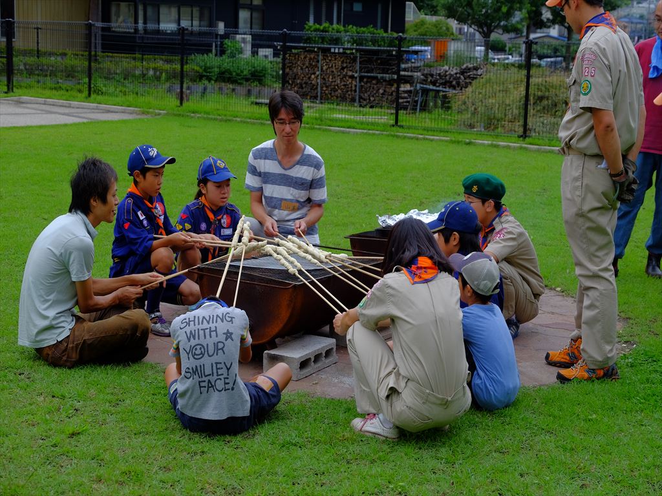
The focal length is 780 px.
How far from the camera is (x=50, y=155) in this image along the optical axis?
1138cm

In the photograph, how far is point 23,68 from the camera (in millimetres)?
20359

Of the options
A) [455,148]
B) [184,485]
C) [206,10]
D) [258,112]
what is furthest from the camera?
[206,10]

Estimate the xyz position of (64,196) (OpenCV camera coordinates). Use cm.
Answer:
(-312, -60, 919)

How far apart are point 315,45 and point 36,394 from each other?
42.2ft

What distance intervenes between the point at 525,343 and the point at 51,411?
3.22 metres

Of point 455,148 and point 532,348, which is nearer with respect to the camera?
point 532,348

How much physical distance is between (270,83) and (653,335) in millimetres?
14398

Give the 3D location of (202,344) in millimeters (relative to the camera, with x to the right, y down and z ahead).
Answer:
(-625, 471, 3822)

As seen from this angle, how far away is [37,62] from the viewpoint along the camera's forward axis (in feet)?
66.6

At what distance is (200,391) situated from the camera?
384 centimetres

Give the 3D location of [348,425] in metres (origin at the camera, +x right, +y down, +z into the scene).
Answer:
(0.09, 0.93, 4.11)

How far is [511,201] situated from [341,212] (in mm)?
2389

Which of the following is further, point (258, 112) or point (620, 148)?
point (258, 112)

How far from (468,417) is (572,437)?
0.54 metres

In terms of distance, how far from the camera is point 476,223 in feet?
16.1

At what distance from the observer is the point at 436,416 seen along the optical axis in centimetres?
384

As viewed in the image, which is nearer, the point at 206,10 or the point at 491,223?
the point at 491,223

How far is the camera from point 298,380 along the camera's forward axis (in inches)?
189

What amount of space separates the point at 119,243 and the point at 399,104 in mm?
11768

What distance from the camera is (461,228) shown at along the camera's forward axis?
16.0 ft

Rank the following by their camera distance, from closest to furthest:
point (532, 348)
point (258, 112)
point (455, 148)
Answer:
point (532, 348)
point (455, 148)
point (258, 112)

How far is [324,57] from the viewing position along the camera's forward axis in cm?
1941
